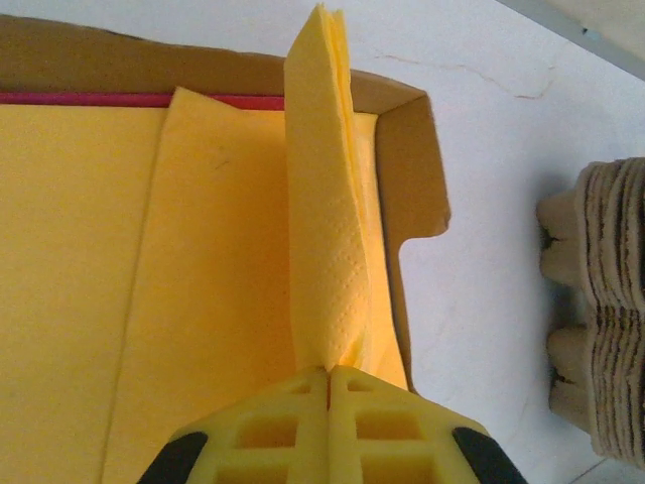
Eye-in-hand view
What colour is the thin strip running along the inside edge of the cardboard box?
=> The strip is dark red.
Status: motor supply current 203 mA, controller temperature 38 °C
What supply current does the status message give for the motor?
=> 203 mA
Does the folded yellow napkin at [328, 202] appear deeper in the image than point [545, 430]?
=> no
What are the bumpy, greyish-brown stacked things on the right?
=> They look like a stack of egg cartons.
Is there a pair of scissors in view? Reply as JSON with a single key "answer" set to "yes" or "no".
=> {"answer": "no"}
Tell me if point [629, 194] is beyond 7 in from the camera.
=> yes
